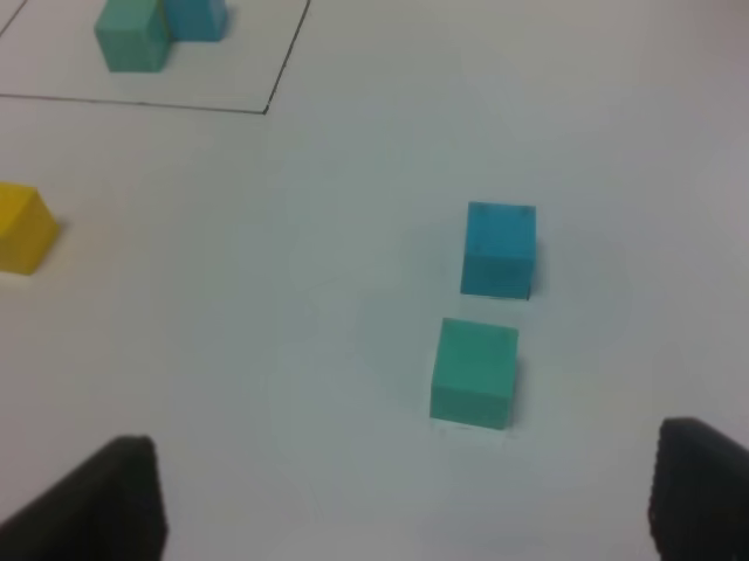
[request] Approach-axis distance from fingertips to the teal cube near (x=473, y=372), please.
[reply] About 8.4 in.
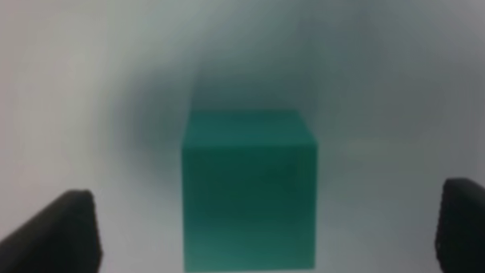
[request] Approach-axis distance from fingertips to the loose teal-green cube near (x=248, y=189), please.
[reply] About 0.7 in.
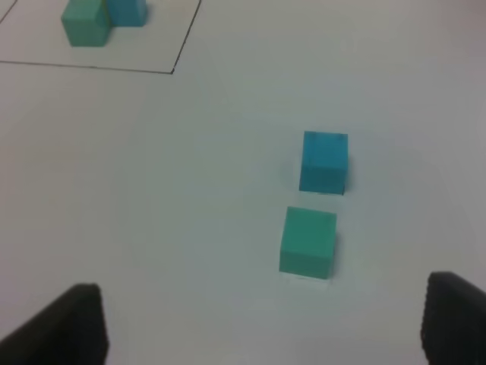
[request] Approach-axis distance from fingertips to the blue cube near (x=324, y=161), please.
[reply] About 11.0 in.
